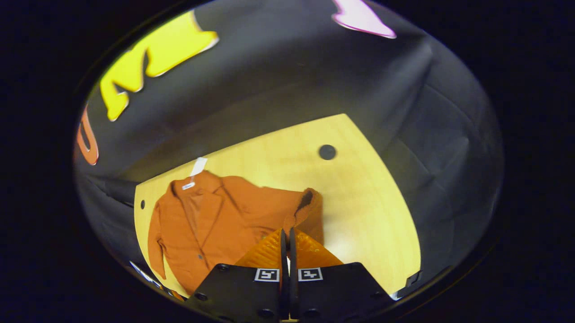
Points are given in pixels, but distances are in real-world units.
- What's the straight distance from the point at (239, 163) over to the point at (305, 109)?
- Best guess: 10.9 inches.
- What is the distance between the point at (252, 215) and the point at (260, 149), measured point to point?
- roughly 9.1 inches
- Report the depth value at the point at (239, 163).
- 16.8 inches.
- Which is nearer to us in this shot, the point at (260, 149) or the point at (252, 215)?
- Closer: the point at (252, 215)
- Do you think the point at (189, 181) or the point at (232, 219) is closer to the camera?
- Pretty sure it's the point at (232, 219).
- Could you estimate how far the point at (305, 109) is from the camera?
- Depth: 16.0 inches.
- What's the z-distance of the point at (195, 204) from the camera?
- The point at (195, 204) sits about 14.0 inches away.
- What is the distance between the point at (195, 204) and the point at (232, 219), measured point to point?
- Best guess: 5.9 inches.
